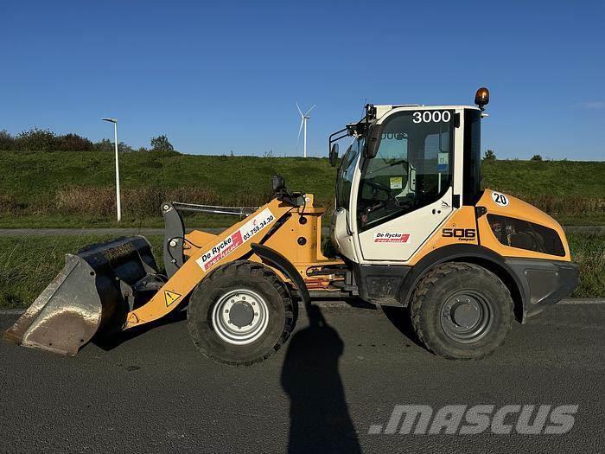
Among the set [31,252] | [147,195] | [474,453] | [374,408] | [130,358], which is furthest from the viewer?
[147,195]

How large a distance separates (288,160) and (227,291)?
3604 centimetres

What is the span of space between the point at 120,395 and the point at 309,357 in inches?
67.8

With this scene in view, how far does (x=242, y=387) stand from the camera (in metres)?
3.78

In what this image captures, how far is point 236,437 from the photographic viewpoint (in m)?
3.06

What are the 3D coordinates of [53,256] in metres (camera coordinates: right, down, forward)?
(-4.73, 0.56, 8.62)

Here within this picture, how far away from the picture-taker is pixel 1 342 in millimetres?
4789

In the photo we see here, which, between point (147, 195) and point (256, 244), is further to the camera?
point (147, 195)

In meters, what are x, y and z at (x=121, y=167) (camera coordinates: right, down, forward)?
(-13.70, -4.51, 34.41)

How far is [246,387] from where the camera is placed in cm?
377

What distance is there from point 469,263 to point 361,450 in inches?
91.6

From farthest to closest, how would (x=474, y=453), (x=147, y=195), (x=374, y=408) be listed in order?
(x=147, y=195) > (x=374, y=408) > (x=474, y=453)

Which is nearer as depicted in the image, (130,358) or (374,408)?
(374,408)

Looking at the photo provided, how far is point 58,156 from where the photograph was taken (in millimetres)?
37625

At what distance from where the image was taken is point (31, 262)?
8.01m

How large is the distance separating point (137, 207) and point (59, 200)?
406cm

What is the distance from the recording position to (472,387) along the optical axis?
3779 millimetres

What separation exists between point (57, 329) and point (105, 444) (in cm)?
146

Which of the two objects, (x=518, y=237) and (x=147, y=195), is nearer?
(x=518, y=237)

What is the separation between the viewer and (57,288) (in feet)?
13.3

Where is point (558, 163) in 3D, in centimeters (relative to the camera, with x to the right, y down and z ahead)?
(2324, -580, 4125)

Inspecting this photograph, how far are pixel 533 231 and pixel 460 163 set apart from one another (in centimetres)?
107

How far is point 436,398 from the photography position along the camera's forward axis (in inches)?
142
